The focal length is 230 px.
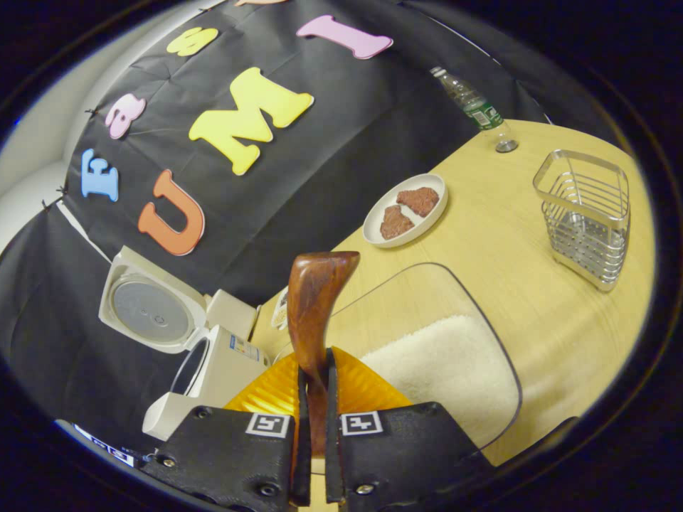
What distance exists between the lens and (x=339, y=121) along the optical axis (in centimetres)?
55.2

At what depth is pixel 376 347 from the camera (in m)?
0.280

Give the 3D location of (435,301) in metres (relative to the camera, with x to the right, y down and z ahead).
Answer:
(0.123, 0.065, 0.272)

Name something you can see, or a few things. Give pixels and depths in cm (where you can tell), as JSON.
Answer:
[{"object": "clear tray", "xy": [500, 355]}, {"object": "chopstick holder", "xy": [585, 215]}, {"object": "rice", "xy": [447, 363]}, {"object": "wooden spoon", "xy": [311, 306], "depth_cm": 9.9}]

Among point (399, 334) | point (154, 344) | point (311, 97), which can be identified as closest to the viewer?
point (399, 334)

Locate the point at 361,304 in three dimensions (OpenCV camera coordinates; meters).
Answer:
(0.036, 0.094, 0.387)

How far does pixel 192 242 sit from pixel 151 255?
0.217m

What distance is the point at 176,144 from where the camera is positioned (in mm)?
534

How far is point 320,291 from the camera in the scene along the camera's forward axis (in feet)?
0.321

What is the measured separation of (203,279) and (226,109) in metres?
0.702

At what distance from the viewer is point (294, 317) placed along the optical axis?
0.101 m

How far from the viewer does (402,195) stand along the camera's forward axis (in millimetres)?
505

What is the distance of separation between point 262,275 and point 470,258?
688 mm

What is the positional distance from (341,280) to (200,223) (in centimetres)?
75.7

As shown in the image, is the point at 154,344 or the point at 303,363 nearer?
the point at 303,363

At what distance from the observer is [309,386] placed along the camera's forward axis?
108 mm

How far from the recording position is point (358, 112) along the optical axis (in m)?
0.532

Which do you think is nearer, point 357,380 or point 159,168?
point 357,380
